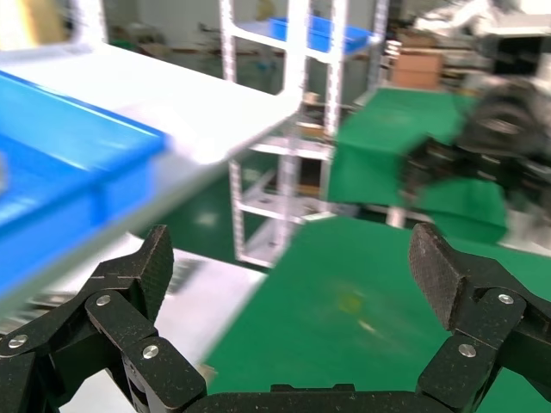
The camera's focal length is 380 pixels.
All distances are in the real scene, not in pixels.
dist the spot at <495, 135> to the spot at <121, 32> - 234.2 inches.
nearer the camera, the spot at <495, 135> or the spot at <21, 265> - The spot at <21, 265>.
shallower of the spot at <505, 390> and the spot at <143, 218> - The spot at <143, 218>.
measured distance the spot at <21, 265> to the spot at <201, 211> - 97.6 inches.
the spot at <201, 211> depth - 106.2 inches.
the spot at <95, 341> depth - 3.9 inches.
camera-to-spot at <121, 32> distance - 206.0 inches.
